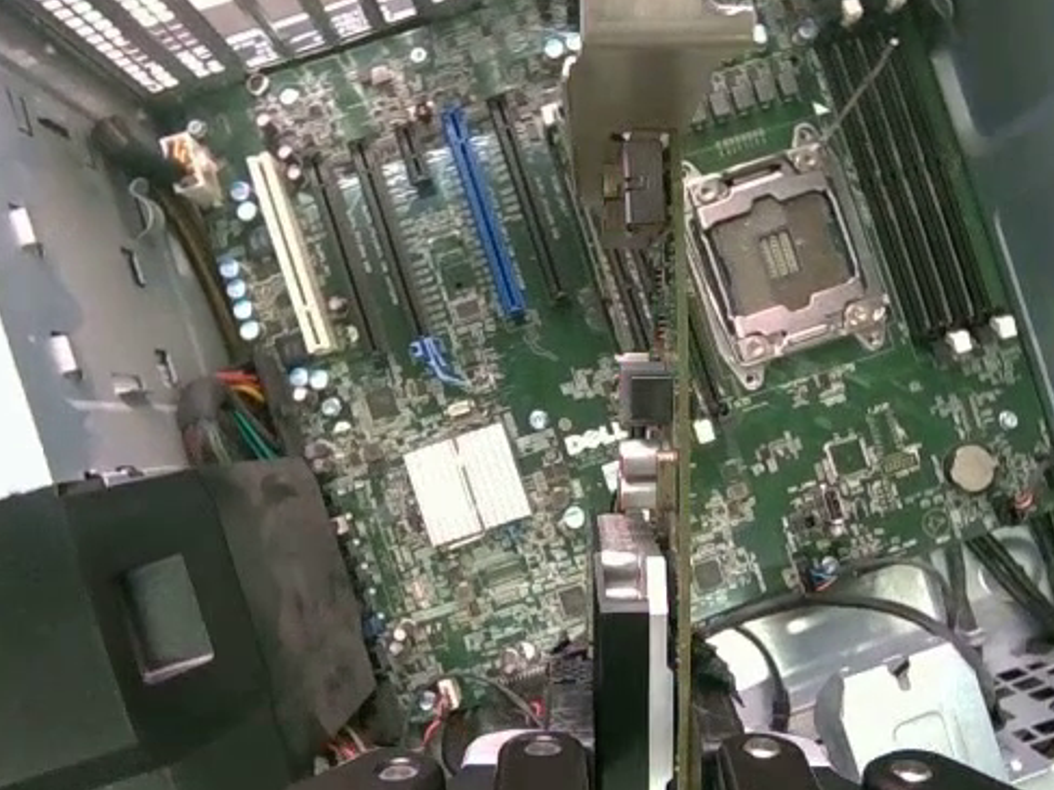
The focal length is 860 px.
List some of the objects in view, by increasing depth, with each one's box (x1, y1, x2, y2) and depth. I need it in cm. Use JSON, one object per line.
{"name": "black memory slot", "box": [487, 93, 565, 301], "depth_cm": 35.8}
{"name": "black memory slot", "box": [307, 158, 387, 353], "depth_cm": 36.0}
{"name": "blue pcie slot", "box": [444, 106, 526, 316], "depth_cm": 36.0}
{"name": "black memory slot", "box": [348, 141, 429, 338], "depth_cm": 36.3}
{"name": "black memory slot", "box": [545, 130, 636, 351], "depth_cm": 36.5}
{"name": "black cable", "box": [699, 593, 998, 714], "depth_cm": 36.6}
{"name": "metal cpu socket", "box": [688, 143, 887, 387], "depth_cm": 36.7}
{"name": "black memory slot", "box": [822, 39, 939, 342], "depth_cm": 36.7}
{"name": "black memory slot", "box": [844, 39, 959, 333], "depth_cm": 36.9}
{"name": "black memory slot", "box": [879, 56, 980, 327], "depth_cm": 36.9}
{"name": "black memory slot", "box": [894, 54, 998, 325], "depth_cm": 36.9}
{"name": "black cable", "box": [732, 626, 792, 732], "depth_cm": 37.5}
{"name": "black cable", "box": [944, 543, 978, 632], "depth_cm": 38.5}

